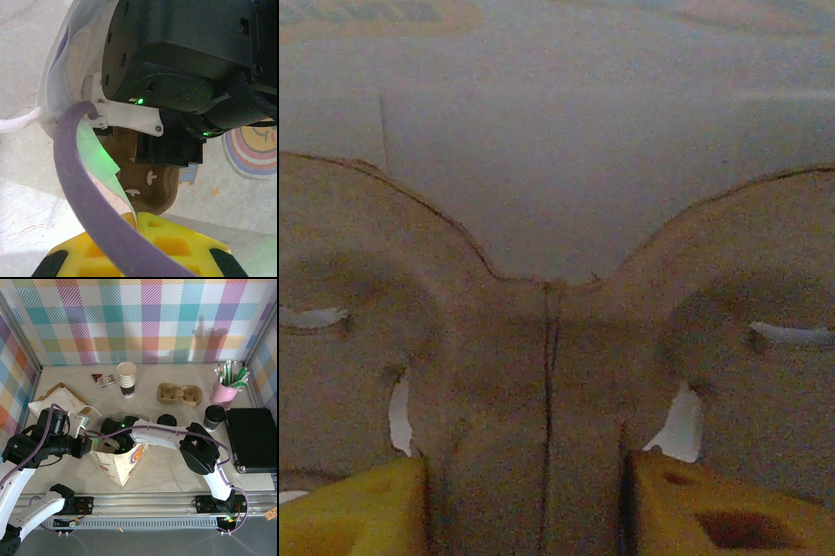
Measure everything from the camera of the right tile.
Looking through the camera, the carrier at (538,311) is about 3.1 inches away.
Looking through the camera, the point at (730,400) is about 4.2 inches away.
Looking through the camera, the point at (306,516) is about 2.7 inches away.
